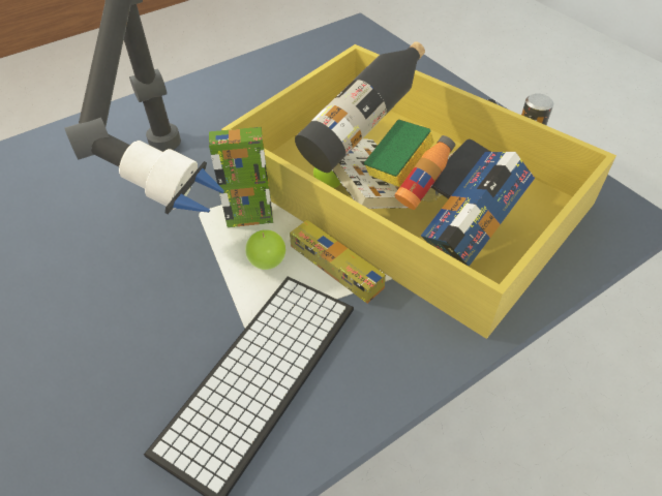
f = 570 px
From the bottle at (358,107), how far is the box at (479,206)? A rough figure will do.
278 millimeters

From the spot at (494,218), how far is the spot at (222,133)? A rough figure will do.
468 millimeters

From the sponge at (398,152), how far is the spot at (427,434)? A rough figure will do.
1077 millimeters

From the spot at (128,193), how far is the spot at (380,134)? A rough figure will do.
542 millimeters

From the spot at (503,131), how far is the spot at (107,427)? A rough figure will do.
882 millimeters

